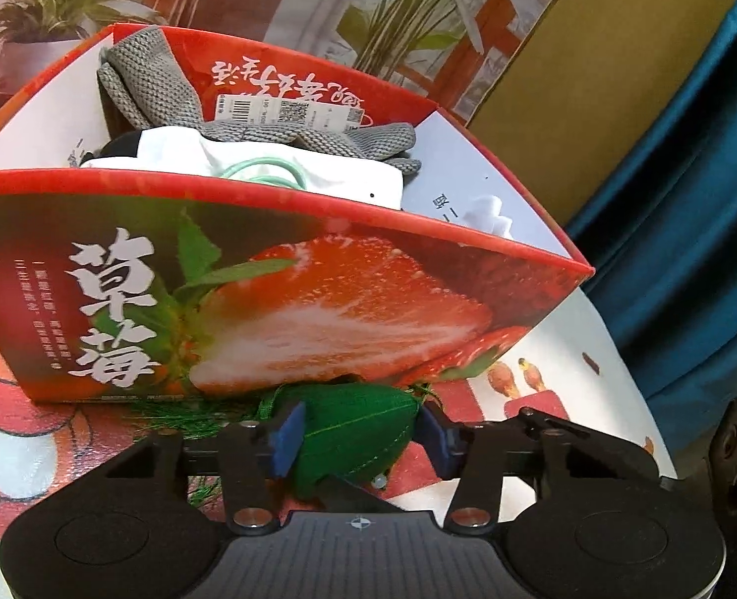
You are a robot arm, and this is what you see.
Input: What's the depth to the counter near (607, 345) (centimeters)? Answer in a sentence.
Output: Its depth is about 44.0 cm.
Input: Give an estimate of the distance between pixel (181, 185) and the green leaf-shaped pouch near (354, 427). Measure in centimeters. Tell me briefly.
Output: Approximately 9.8 cm.
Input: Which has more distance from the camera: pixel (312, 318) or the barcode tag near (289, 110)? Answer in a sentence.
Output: The barcode tag near (289, 110) is the more distant one.
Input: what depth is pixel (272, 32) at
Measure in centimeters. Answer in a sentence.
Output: It's roughly 39.0 cm from the lens.
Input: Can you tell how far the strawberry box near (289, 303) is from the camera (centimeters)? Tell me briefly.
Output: Approximately 12.3 cm.
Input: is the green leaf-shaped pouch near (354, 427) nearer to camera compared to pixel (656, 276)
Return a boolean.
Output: True
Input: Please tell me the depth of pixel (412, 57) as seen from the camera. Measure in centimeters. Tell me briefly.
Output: Depth: 47.7 cm.
